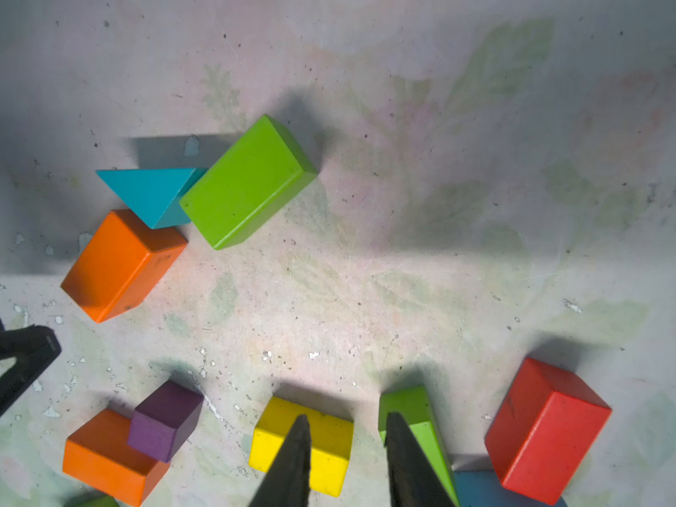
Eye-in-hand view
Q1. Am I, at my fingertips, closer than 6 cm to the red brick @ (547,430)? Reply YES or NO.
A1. NO

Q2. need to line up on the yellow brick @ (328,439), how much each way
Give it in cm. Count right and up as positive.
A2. [-0.8, -8.1]

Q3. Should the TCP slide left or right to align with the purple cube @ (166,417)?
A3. left

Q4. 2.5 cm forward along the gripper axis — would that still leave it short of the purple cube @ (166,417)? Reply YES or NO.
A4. YES

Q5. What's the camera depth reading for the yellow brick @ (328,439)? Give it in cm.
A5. 17.3

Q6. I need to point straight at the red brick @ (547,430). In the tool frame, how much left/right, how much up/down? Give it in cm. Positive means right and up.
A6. [10.3, -4.7]

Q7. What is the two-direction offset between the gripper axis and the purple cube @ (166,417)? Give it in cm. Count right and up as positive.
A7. [-11.1, -7.6]

